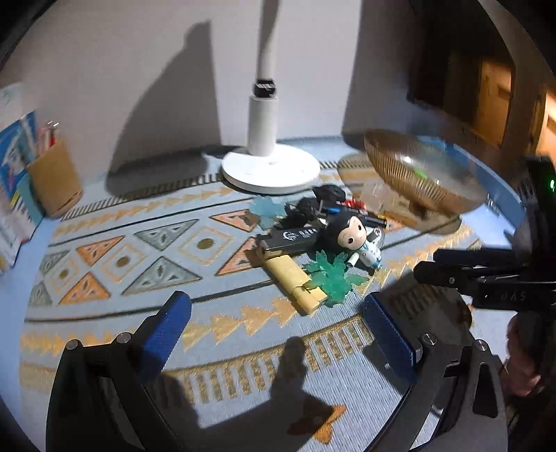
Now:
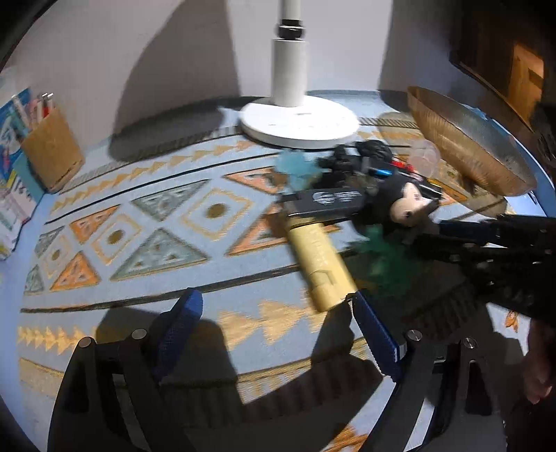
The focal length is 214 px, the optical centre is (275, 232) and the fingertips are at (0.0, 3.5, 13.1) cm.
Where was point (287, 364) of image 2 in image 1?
[263, 350]
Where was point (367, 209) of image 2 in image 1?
[321, 239]
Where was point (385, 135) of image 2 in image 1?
[343, 176]
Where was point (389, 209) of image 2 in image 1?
[337, 237]
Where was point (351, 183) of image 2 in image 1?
[311, 222]
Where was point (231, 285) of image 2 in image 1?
[219, 296]
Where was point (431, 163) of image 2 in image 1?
[378, 198]
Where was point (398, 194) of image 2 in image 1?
[343, 226]
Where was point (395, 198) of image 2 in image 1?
[341, 228]
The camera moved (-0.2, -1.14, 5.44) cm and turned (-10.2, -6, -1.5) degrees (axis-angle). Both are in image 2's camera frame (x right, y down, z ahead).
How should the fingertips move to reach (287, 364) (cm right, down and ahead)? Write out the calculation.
In image 1: (263, 350)
Lens distortion: large, but it mostly cancels out here
With the camera's turn undone = (263, 350) rotated by (10.2, 6, 1.5) degrees = (283, 304)
Shift in y = 304 - 364 = -60 px
Pixels from centre = 304 - 232 = 72 px
Depth = (focal length × move down - pixels from centre × move ahead) / shift = (214 × (-1.14) - 72 × 5.44) / (-60) = (-243.96 - 391.68) / (-60) = -635.64 / (-60) = 10.6 cm
Right of the camera ≈ 0.7 cm
Down from the camera ≈ 7.6 cm
Offset = (right, down, depth) - fingertips = (0.7, 7.6, 10.6) - (0.0, 3.5, 13.1) = (0.7, 4.1, -2.5) cm
Would the fingertips close on that exact spot? no
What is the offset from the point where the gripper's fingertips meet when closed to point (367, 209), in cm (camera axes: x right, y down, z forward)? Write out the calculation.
In image 1: (321, 239)
Lens distortion: too large to triangulate
Estimated depth ≈ 15.6 cm
Right of the camera ≈ 7.2 cm
Down from the camera ≈ -1.8 cm
Offset = (right, down, depth) - fingertips = (7.2, -1.8, 15.6) - (0.0, 3.5, 13.1) = (7.2, -5.3, 2.5) cm
Would the fingertips close on that exact spot? no
